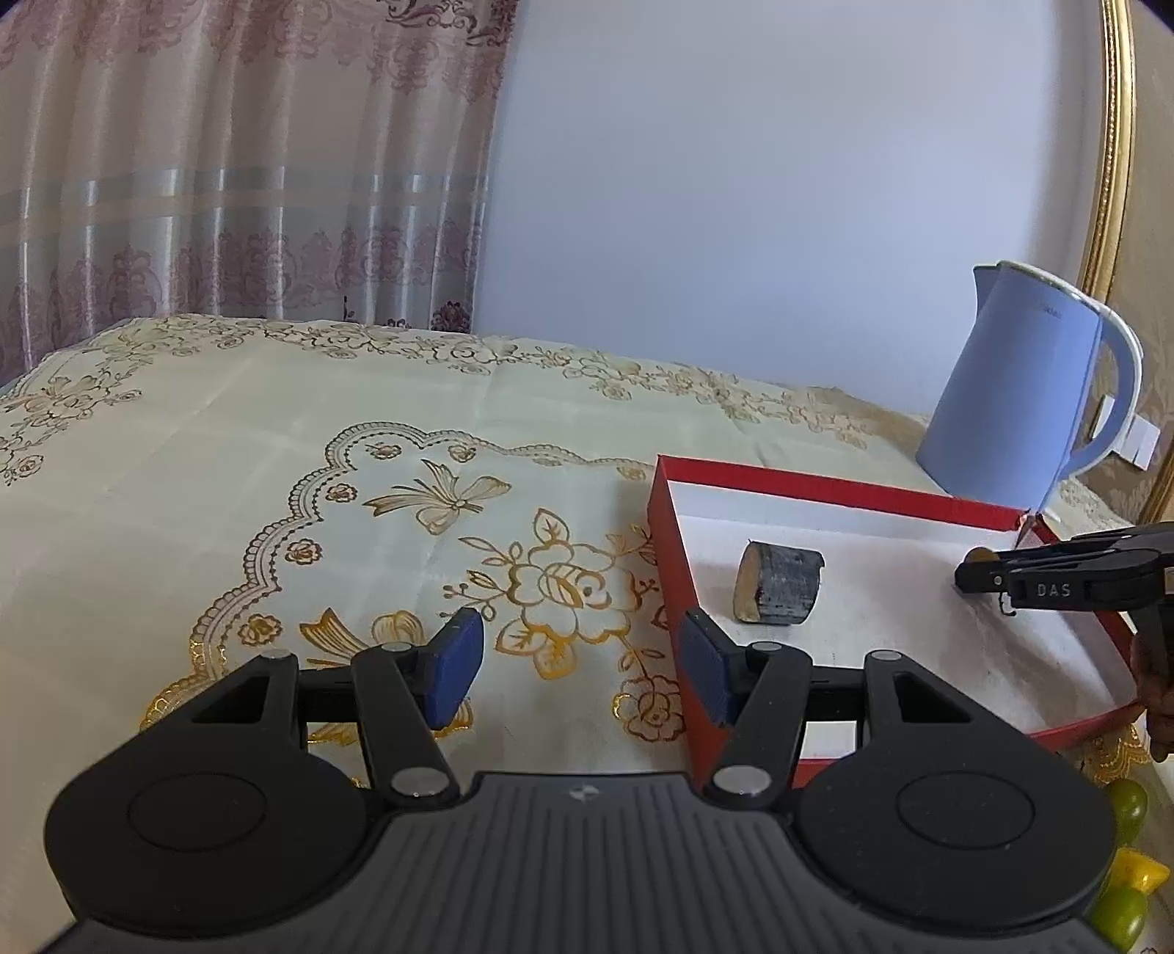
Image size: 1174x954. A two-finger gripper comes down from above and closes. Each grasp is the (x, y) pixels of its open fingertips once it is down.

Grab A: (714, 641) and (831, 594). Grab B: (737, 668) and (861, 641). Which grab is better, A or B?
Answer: A

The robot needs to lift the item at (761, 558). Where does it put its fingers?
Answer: [[691, 599], [842, 621]]

